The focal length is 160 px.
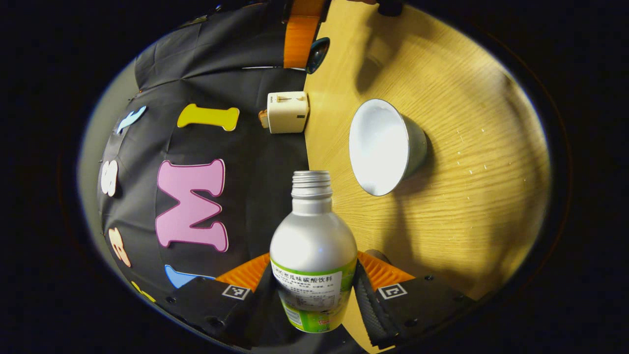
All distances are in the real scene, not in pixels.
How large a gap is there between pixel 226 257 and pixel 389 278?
498mm

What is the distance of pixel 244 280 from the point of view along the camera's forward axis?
0.262 ft

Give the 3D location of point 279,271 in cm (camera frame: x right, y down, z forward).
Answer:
(-2.3, 7.0, 8.8)

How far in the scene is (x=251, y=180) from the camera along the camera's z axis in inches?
20.46

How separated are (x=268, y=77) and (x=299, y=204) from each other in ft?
2.50

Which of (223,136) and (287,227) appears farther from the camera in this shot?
(223,136)

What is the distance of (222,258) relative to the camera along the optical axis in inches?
15.02

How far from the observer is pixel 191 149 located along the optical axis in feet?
1.50

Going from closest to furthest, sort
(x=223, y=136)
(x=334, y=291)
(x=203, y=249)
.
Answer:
(x=334, y=291), (x=203, y=249), (x=223, y=136)

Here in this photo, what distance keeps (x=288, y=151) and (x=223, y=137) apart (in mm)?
273

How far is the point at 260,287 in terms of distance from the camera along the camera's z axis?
0.07m

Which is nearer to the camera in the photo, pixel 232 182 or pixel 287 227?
pixel 287 227

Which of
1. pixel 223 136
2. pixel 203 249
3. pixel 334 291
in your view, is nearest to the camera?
pixel 334 291

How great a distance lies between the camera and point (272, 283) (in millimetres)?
92

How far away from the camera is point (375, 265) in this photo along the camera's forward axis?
0.10m

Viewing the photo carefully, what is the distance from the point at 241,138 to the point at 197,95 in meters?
0.43

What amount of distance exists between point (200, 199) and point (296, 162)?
39.1cm

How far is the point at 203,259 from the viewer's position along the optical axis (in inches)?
13.84

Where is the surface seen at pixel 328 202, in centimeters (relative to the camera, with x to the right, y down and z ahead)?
(1.0, 1.7, 10.4)

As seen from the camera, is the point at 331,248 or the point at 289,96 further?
the point at 289,96

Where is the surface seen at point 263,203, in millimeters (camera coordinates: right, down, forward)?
(-169, 90, 507)

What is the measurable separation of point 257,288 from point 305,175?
92 mm

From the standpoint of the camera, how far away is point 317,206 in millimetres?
100
